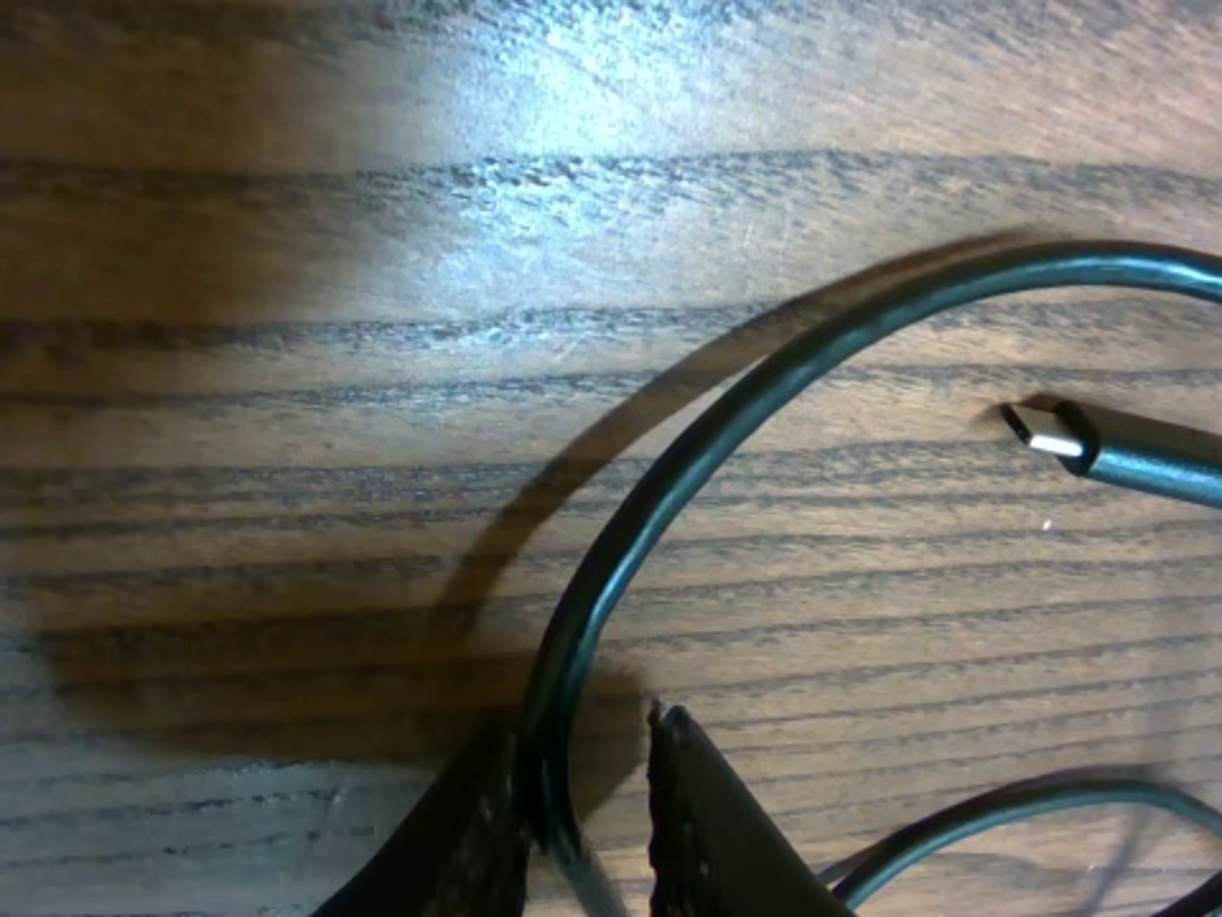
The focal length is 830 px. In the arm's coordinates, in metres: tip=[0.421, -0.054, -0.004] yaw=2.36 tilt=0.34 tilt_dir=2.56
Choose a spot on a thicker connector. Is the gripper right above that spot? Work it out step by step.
Thicker connector: at (1167, 459)
Spot straight below the gripper: (580, 729)
Gap right in the image ≈ 0.080 m
Gap up in the image ≈ 0.026 m
Image right, in the arm's axes = (cos(yaw), sin(yaw)) = (cos(2.36), sin(2.36)) = (-0.710, 0.704)
Image up, in the arm's axes = (-sin(yaw), cos(yaw)) = (-0.704, -0.710)
Move = gap right × image right + gap up × image up = 0.080 × (-0.710, 0.704) + 0.026 × (-0.704, -0.710) = (-0.075, 0.038) m
Goal = tip + move = (0.421, -0.054) + (-0.075, 0.038) = (0.346, -0.016) m
Length of the move = √((-0.075)² + 0.038²) = 0.084 m
Lined up (within 0.02 m)? 0.084 ≥ 0.02, so no
